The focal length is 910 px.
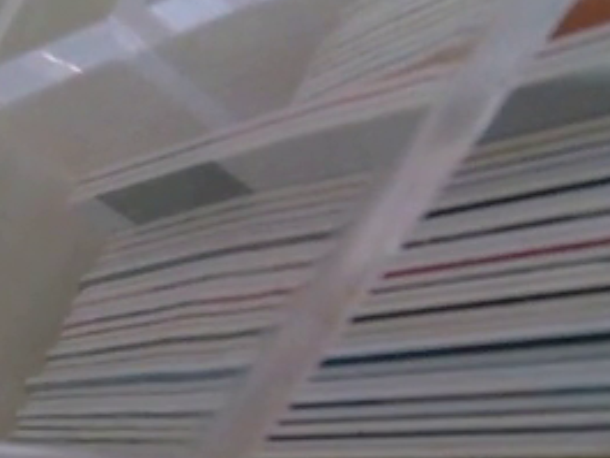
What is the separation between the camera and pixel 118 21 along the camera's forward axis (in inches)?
3.14

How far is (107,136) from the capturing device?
0.265 feet

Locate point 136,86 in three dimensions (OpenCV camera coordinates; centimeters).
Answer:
(-1.5, -1.2, 8.1)

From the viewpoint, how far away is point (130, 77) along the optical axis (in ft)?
0.266

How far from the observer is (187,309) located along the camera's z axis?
62 mm

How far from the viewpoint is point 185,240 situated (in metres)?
0.067

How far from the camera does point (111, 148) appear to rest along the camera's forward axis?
0.081m

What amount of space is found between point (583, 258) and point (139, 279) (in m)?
0.036

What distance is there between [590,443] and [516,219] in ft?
0.041

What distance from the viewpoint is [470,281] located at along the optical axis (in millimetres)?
48

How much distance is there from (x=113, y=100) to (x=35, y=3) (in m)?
0.010

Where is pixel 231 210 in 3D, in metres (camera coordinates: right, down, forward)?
(-0.005, -0.001, 0.065)

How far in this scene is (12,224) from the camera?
77 mm

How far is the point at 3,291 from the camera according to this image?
0.077 metres

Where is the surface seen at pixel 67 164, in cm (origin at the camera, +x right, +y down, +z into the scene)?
(-2.0, -0.5, 7.9)
